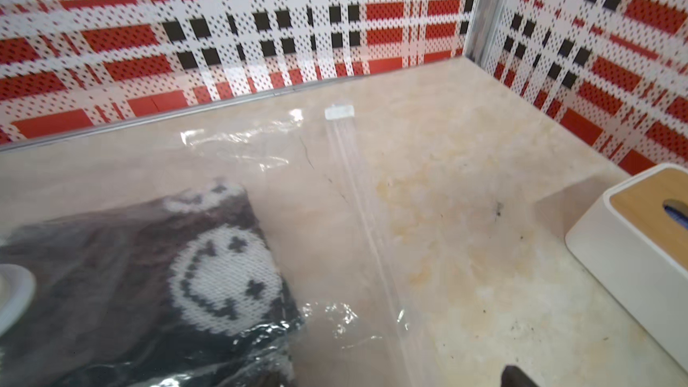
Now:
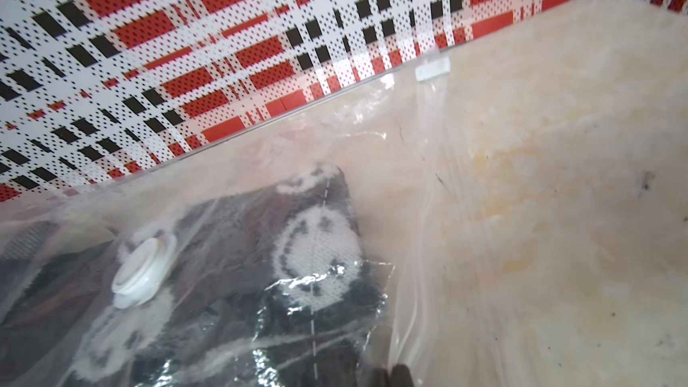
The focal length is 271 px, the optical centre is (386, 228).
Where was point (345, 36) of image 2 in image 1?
[240, 44]
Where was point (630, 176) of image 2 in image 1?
[489, 205]
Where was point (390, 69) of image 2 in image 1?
[290, 86]
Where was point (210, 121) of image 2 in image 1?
[29, 110]
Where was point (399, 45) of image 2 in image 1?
[299, 64]
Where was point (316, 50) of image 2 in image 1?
[203, 51]
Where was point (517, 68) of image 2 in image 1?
[407, 108]
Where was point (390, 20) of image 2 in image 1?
[290, 39]
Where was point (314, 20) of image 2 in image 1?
[201, 19]
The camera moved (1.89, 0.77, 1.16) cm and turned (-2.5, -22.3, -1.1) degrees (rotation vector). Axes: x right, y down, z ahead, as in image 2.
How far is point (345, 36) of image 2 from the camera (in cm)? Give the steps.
In image 1: (240, 44)
Lens distortion: small, but non-square pixels can throw off triangulation
Depth by eye ~ 41.8 cm
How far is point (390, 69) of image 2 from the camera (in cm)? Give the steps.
In image 1: (290, 86)
Lens distortion: small, but non-square pixels can throw off triangulation
Depth by eye ~ 45.9 cm
